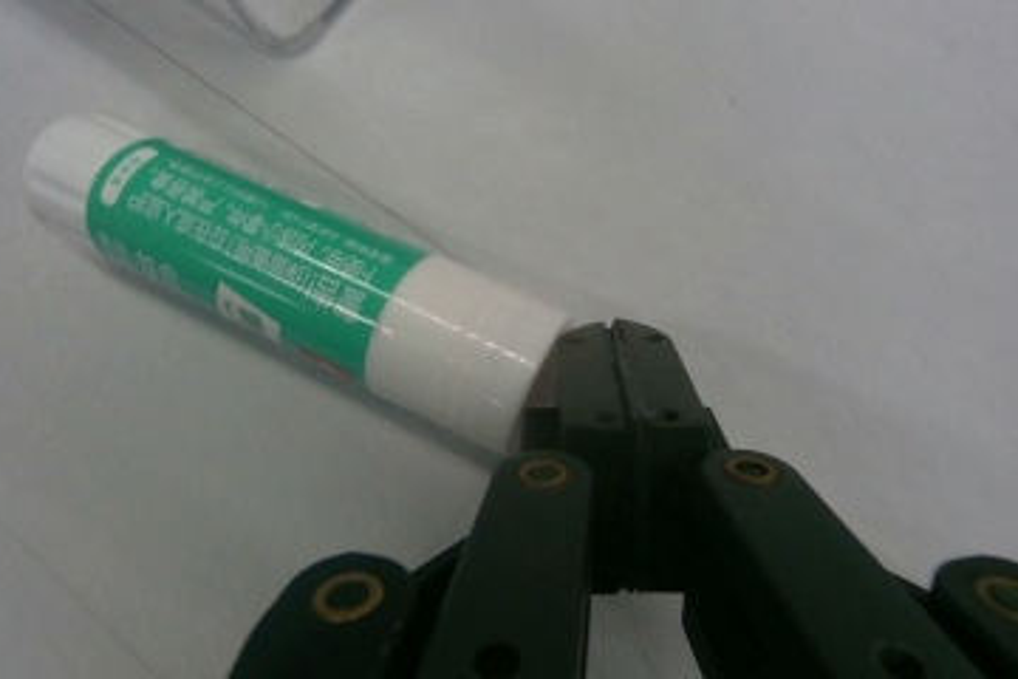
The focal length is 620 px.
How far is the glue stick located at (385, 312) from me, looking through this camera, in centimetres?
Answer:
10.6cm
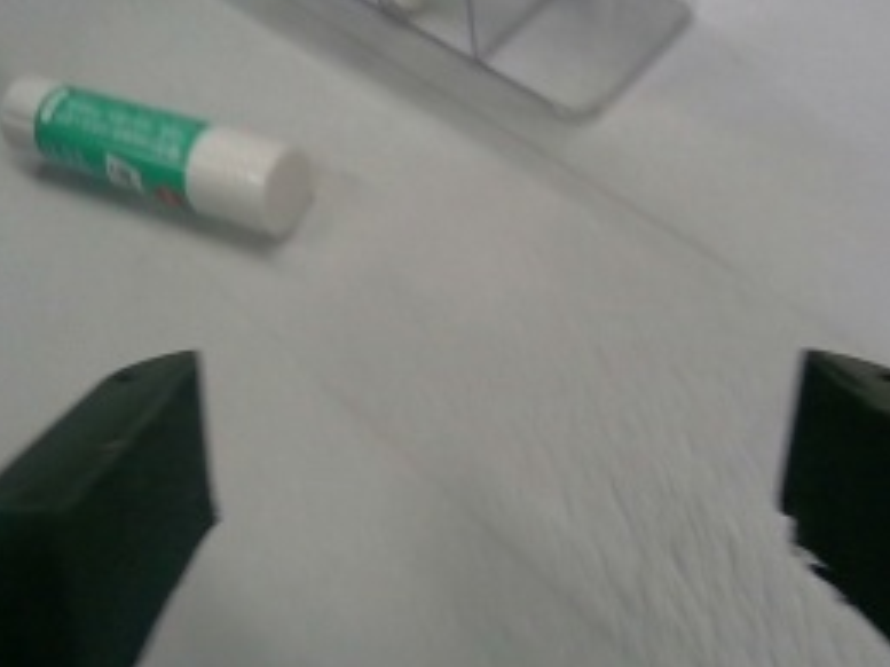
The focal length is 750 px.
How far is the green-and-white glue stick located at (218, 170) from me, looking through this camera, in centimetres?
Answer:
20.5cm
